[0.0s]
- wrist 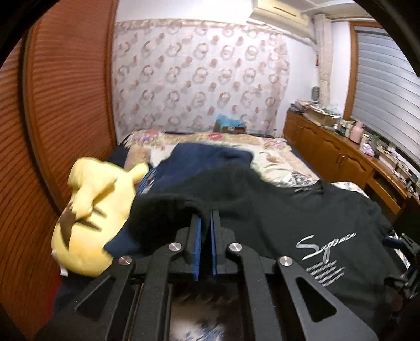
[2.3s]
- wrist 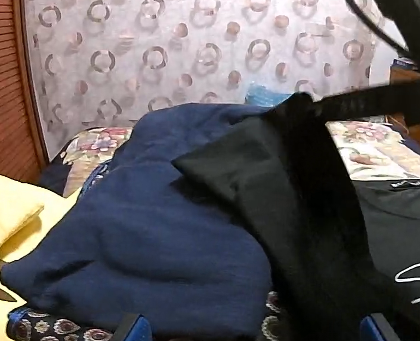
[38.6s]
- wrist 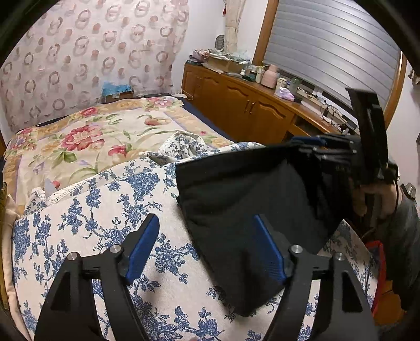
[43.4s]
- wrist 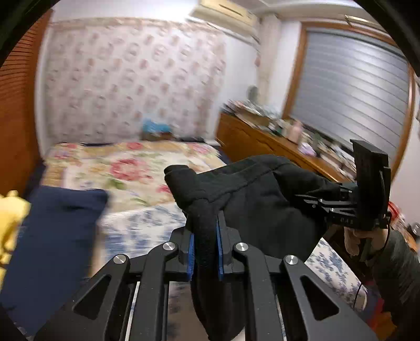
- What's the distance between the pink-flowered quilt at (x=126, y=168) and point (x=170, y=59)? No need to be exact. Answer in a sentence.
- The vector from the pink-flowered quilt at (x=126, y=168) to point (x=170, y=59) has a length of 1.3 metres.
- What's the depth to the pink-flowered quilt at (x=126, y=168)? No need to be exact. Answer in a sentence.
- The camera depth at the pink-flowered quilt at (x=126, y=168) is 0.9 metres.
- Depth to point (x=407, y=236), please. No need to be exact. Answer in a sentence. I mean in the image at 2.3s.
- The distance from the camera to point (x=407, y=236) comes out to 0.3 metres.
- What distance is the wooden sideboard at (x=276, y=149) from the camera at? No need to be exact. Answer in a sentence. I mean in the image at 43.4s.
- Relative to the camera, the wooden sideboard at (x=276, y=149) sits at a depth of 1.4 metres.
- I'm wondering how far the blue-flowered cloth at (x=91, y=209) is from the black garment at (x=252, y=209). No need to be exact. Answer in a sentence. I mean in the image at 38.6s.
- The Euclidean distance from the black garment at (x=252, y=209) to the blue-flowered cloth at (x=91, y=209) measures 0.2 metres.
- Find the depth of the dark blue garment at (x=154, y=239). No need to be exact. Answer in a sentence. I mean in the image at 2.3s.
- The dark blue garment at (x=154, y=239) is at a depth of 0.2 metres.
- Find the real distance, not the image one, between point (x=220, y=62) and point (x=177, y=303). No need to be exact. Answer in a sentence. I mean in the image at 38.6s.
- The straight-line distance between point (x=220, y=62) and point (x=177, y=303) is 1.6 metres.
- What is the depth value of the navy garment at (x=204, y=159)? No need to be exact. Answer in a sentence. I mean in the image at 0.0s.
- Measured from the camera, the navy garment at (x=204, y=159) is 0.3 metres away.
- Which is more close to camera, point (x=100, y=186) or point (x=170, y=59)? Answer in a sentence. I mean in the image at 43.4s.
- From the camera's viewpoint, the closer of point (x=100, y=186) and point (x=170, y=59) is point (x=100, y=186).
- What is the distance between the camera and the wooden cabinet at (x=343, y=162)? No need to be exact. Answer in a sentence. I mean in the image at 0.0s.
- The estimated depth of the wooden cabinet at (x=343, y=162) from the camera is 1.1 metres.
